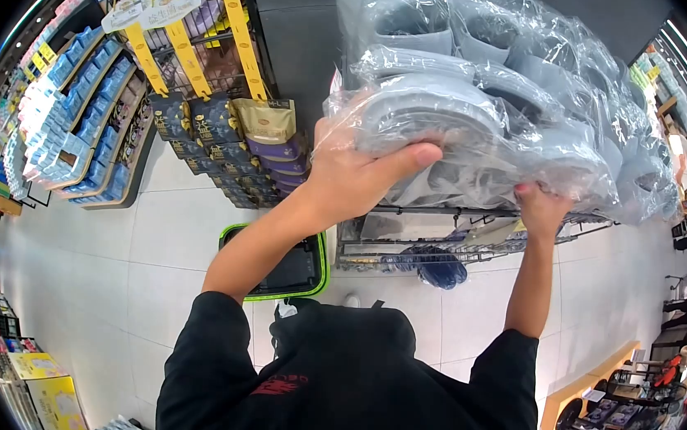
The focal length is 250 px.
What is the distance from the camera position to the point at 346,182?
192 millimetres

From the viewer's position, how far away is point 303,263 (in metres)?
1.466

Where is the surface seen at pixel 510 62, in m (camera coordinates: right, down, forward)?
(0.231, -0.216, 0.248)

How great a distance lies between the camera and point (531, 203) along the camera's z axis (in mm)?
204

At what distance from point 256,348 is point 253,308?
27.9 cm

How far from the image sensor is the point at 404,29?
0.716ft

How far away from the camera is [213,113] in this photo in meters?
0.668

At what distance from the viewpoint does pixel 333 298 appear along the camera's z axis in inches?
59.19

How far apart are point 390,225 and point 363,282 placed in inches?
43.31

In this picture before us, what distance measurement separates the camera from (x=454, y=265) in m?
1.253

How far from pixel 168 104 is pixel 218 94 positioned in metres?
0.176

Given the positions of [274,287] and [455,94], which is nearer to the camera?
[455,94]

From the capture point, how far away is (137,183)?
66.82 inches

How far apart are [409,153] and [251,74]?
1.975ft

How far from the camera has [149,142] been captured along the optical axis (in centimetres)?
179.5

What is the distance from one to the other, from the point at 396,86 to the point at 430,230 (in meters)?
0.545

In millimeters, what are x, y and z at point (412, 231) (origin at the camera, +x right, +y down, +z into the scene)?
(174, 41, 621)

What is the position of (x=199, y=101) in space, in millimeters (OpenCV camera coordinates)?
(-449, -354, 637)

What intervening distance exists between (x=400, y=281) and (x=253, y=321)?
39.75 inches
